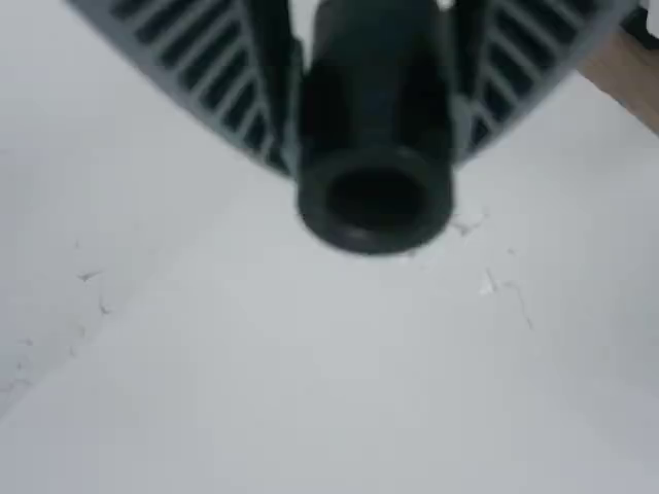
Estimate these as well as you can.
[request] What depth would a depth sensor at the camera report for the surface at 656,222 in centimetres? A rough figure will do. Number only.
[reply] 24
